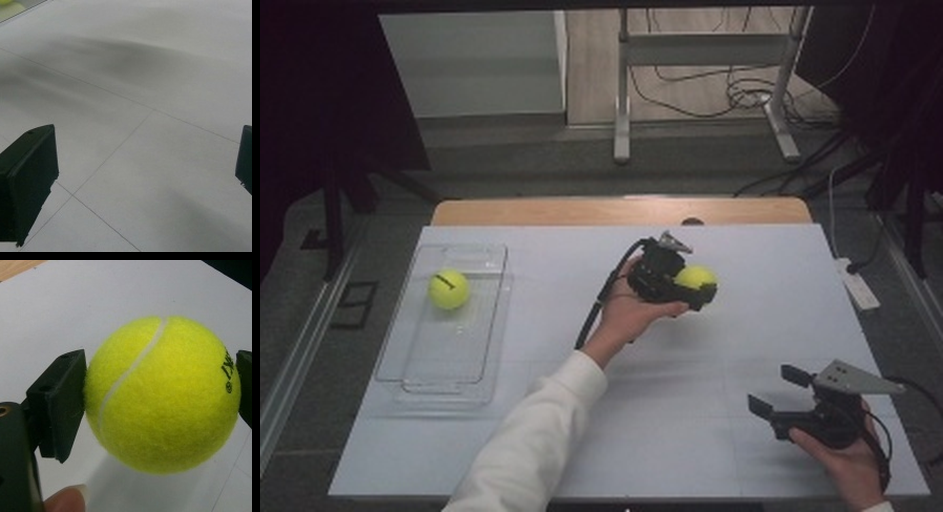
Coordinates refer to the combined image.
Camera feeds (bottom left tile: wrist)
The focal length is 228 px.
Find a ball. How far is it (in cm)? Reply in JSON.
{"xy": [162, 394], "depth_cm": 8.2}
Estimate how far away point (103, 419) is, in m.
0.09
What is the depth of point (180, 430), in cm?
8.3
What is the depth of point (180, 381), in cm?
8.3
